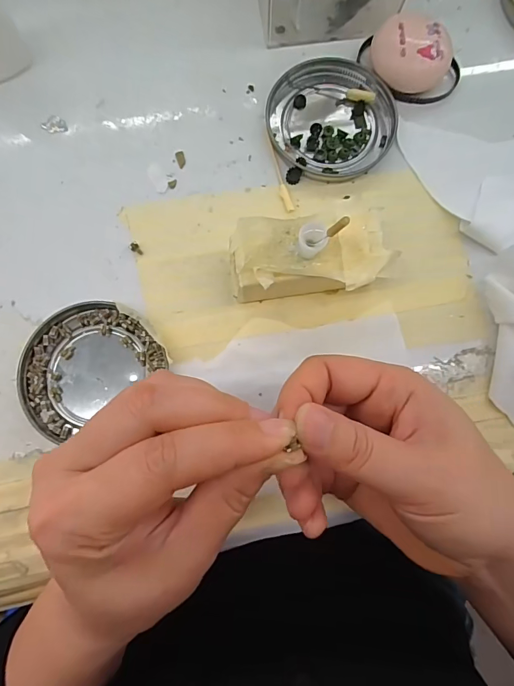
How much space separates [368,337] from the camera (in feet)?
0.79

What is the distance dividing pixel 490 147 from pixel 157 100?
215 millimetres

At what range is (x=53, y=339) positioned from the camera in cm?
23.4

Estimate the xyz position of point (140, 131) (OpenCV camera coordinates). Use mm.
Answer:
(-73, -133, 259)

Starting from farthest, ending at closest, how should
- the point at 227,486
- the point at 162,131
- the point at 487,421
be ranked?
the point at 162,131, the point at 487,421, the point at 227,486

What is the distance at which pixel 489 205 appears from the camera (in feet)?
0.82

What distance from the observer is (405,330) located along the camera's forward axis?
9.44 inches

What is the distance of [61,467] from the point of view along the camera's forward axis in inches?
5.48

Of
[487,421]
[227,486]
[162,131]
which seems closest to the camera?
[227,486]

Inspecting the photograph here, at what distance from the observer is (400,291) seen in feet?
0.80

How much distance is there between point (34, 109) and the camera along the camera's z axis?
10.31 inches

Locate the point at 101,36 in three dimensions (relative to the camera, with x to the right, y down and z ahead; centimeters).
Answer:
(-10.4, -20.4, 27.3)

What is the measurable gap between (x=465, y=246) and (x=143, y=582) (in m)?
0.24

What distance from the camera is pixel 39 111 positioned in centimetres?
26.2

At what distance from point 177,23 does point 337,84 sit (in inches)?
4.54

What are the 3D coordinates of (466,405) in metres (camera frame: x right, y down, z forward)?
(0.119, 0.035, 0.233)

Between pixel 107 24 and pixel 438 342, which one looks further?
pixel 107 24

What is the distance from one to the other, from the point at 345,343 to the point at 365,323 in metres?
0.02

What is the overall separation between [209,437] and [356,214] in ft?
0.48

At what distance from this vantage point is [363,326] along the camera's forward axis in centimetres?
24.0

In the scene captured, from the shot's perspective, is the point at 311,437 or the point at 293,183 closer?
the point at 311,437

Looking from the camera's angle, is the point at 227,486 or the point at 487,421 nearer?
the point at 227,486

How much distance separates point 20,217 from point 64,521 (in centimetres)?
19.7
